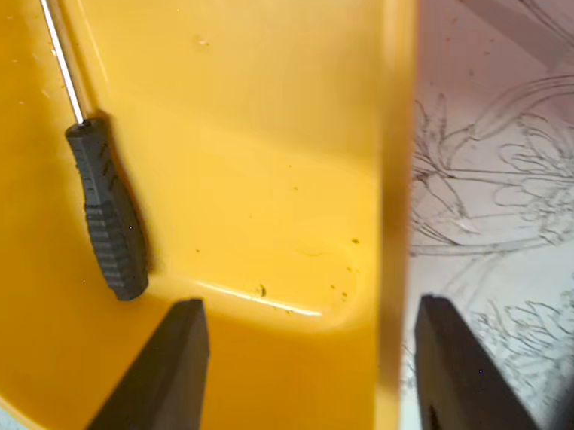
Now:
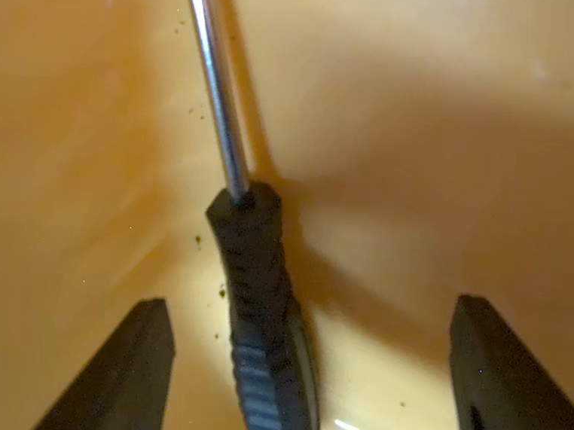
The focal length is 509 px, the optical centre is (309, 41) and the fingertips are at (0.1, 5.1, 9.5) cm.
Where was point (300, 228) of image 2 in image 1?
[113, 139]
